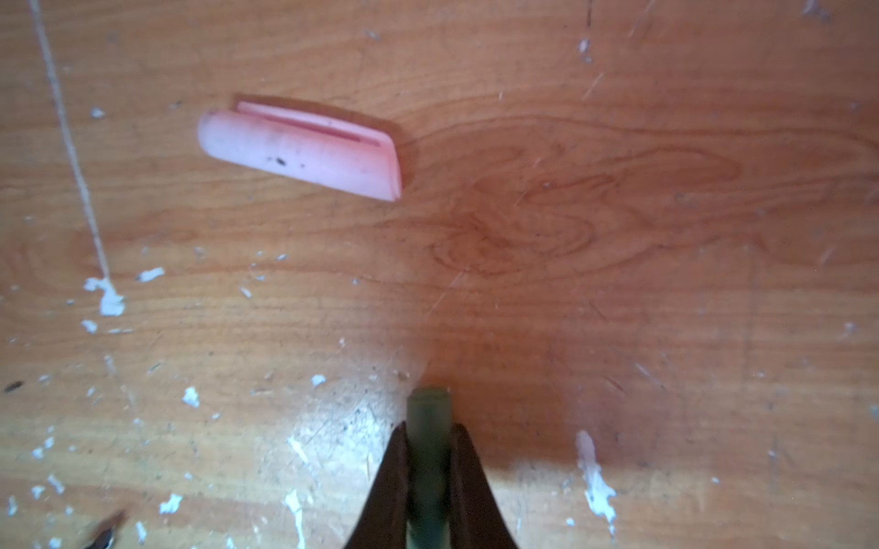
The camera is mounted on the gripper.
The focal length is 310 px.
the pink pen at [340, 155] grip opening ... 0.7 inches.
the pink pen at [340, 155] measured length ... 2.2 inches.
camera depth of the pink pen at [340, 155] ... 3.3 inches.
